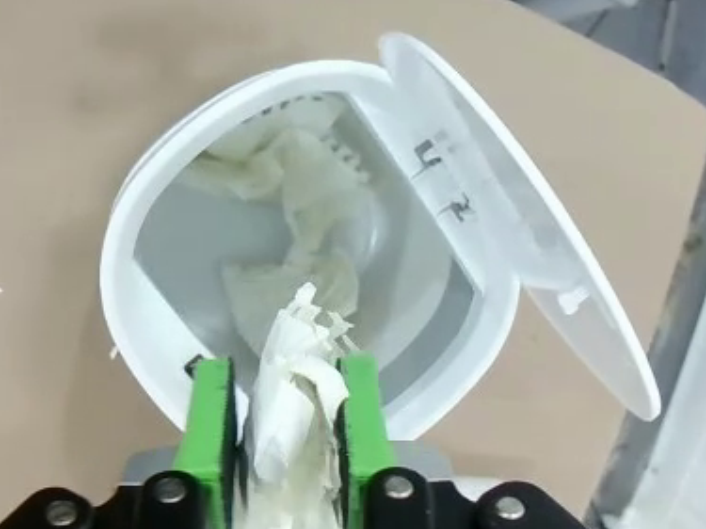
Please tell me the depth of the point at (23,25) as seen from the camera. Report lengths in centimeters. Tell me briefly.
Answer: 29.0 cm, roughly.
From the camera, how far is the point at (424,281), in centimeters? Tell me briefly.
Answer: Estimated at 27.6 cm.
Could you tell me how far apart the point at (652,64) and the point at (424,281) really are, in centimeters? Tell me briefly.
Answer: Around 140.7 cm, point to point.
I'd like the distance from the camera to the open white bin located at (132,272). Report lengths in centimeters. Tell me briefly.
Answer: Looks like 20.3 cm.
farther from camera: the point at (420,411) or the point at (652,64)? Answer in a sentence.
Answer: The more distant is the point at (652,64).
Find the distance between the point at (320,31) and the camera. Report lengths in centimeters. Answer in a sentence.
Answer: The camera is 33.4 cm from the point at (320,31).
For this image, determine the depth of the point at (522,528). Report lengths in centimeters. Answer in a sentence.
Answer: I'd say 9.6 cm.
